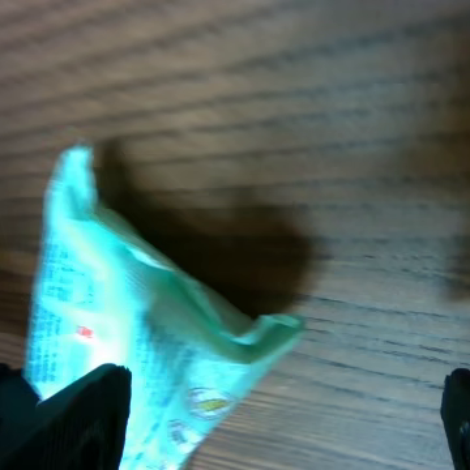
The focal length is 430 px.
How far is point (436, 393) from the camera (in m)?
0.12
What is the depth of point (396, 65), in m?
0.09
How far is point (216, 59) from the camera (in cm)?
10.4
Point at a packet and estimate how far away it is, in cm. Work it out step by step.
Pixel: (125, 312)
Edges: (42, 254), (231, 410)
Apparent span = sqrt((231 - 42)**2 + (410 - 254)**2) = 245 px
Actual span ~ 6.7 cm
Depth = focal length * actual span / apparent span = 430 * 6.7 / 245 = 11.8 cm
